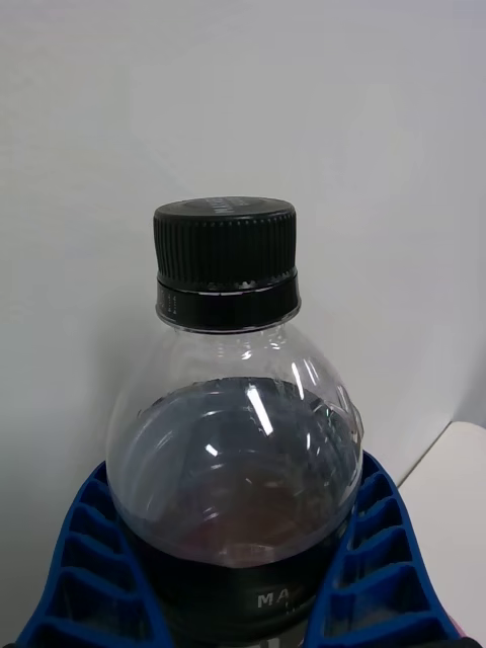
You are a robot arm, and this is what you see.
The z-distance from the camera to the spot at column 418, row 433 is 55.4cm.
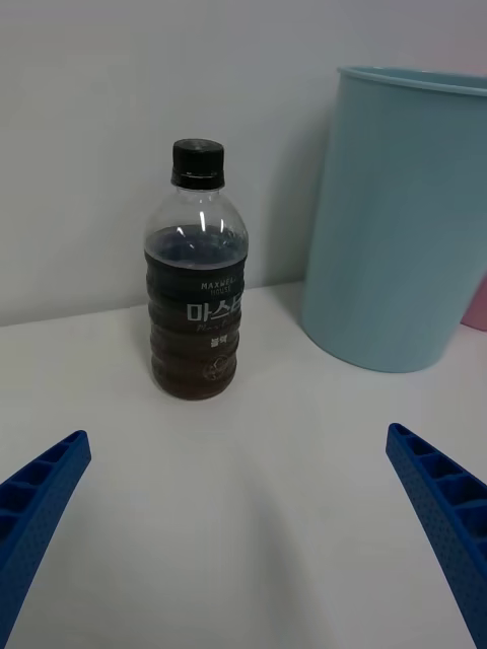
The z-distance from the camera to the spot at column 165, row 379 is 30.8cm.
